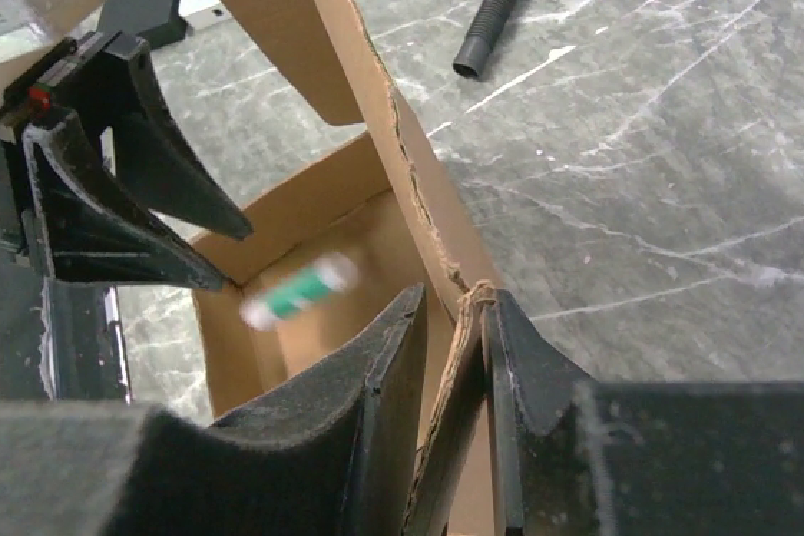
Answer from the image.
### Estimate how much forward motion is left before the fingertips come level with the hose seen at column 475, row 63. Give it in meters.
0.334 m.

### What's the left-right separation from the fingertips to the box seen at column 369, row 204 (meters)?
Left 0.081 m.

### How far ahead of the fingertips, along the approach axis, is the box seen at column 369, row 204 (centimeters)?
24.1 cm.

